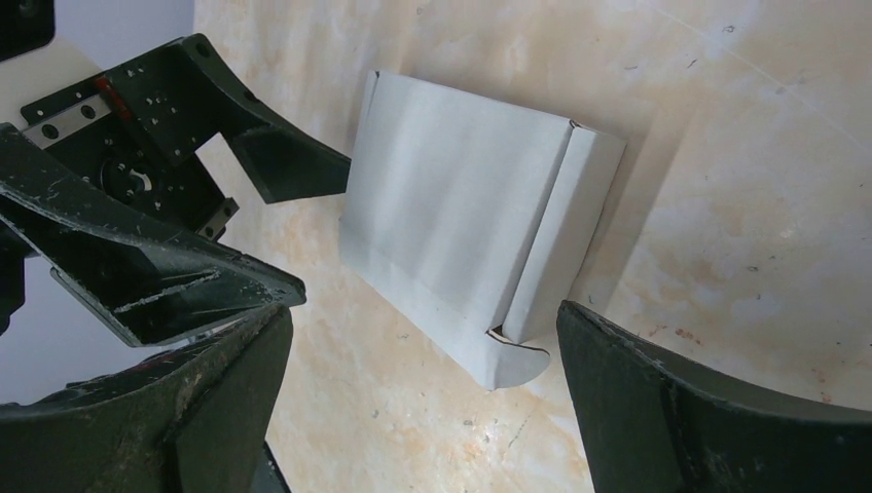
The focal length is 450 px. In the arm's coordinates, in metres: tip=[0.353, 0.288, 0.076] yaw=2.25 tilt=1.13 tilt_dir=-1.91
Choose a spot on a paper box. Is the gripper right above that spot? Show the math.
Paper box: at (479, 180)
Spot straight below the gripper: (480, 304)
Error right in the image ~ 0.000 m
Error up in the image ~ 0.048 m
Image right, in the arm's axes = (cos(yaw), sin(yaw)) = (cos(2.25), sin(2.25)) = (-0.628, 0.778)
Image up, in the arm's axes = (-sin(yaw), cos(yaw)) = (-0.778, -0.628)
Move = error right * image right + error up * image up = 0.000 * (-0.628, 0.778) + 0.048 * (-0.778, -0.628) = (-0.037, -0.030) m
Target = tip + move = (0.353, 0.288) + (-0.037, -0.030) = (0.316, 0.258) m
Distance to move = sqrt((-0.037)**2 + (-0.030)**2) = 0.048 m
Lined up (within 0.02 m)? 0.048 >= 0.02, so no
